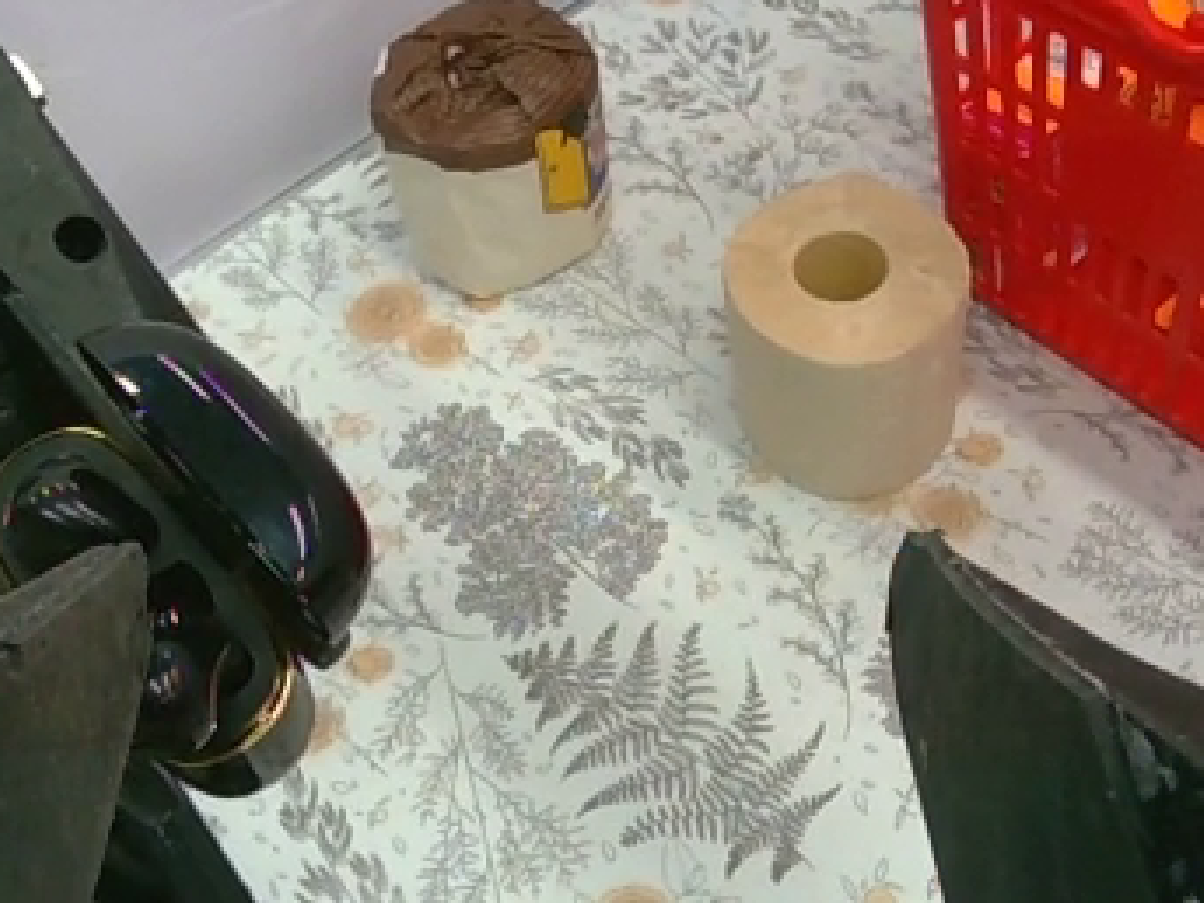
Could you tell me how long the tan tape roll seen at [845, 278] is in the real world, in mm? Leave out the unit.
147
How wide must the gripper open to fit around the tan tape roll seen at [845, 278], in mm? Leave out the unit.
95
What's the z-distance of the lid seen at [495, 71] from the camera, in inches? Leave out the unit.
26.9
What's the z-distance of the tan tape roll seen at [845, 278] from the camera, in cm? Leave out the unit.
61.2
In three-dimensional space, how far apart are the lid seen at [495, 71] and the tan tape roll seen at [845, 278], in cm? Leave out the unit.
20.4
